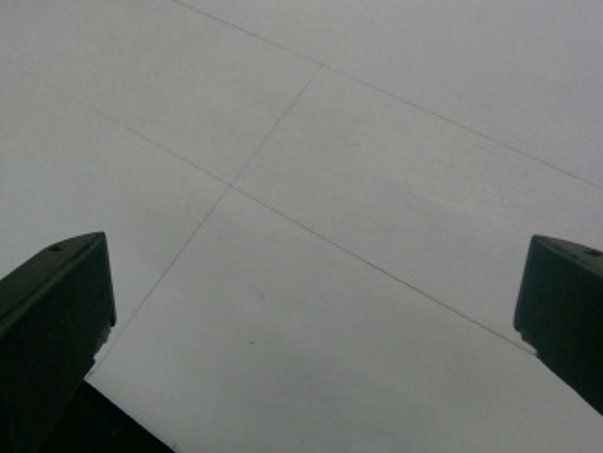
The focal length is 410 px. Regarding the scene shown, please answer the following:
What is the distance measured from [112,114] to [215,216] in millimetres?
89

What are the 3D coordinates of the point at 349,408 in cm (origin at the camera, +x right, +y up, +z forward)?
(1.9, -7.4, 16.8)

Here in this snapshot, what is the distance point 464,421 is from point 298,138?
0.150 meters

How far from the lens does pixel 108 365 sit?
17.1cm

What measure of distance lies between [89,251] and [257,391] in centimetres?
11.2

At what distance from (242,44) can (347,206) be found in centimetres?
12.2

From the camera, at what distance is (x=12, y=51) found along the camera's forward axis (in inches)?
9.40

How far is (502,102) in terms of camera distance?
22.8cm

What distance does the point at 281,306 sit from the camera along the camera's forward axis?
0.183 metres

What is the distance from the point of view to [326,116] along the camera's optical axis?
0.733ft

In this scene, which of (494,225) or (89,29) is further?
(89,29)

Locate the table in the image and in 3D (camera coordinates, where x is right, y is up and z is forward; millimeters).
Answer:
(402, 140), at (52, 45, 218)

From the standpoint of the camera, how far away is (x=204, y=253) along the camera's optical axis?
0.192 meters

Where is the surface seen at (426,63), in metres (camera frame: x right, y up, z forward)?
(0.071, 0.093, 0.238)

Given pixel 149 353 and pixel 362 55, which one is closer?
pixel 149 353

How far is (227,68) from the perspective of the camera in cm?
23.5

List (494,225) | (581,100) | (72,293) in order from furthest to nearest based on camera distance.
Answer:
(581,100)
(494,225)
(72,293)

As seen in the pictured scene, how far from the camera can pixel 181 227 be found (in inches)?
7.74
